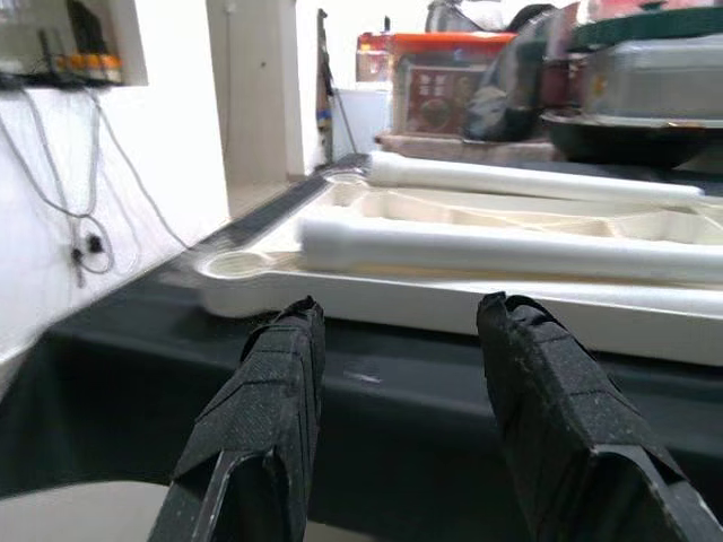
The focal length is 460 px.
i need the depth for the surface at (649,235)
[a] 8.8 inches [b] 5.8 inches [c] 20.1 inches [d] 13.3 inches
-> c
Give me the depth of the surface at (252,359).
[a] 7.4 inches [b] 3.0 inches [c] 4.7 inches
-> b
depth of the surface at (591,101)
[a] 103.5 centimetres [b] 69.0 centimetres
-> a
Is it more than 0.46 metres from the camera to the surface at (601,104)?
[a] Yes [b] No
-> a
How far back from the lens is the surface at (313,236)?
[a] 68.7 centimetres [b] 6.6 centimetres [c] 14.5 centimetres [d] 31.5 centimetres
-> d
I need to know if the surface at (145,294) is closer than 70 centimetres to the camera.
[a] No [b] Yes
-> b
